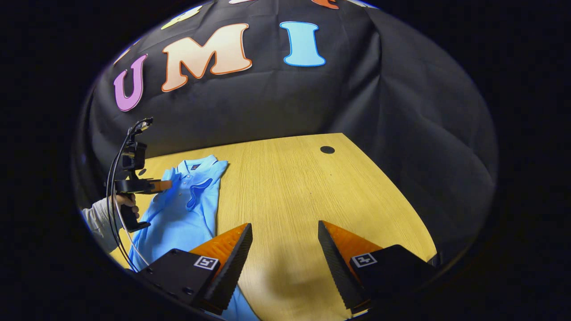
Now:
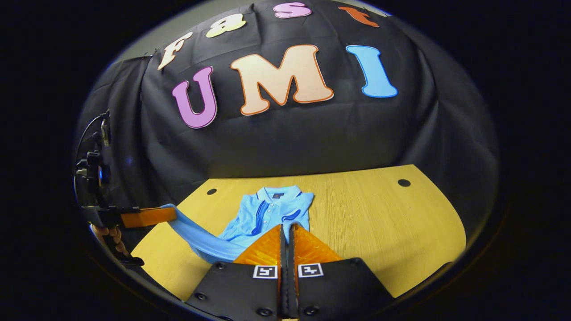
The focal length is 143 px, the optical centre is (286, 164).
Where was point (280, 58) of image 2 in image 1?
[207, 37]
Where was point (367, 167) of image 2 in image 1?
[288, 135]
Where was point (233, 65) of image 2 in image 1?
[164, 49]
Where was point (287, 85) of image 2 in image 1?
[207, 60]
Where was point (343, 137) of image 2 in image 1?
[259, 105]
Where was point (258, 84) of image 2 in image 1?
[181, 62]
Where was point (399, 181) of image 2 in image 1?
[322, 148]
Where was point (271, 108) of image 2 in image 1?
[189, 82]
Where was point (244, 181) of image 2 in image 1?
[171, 158]
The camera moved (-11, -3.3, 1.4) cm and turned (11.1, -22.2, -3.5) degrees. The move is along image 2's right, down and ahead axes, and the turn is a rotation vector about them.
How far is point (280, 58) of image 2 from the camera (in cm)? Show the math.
Same point in image 1: (207, 37)
Lens distortion: too large to triangulate
Depth by eye ~ 40.6 cm
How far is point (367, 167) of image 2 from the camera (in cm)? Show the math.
Same point in image 1: (288, 135)
Lens distortion: too large to triangulate
Depth by eye ~ 55.1 cm
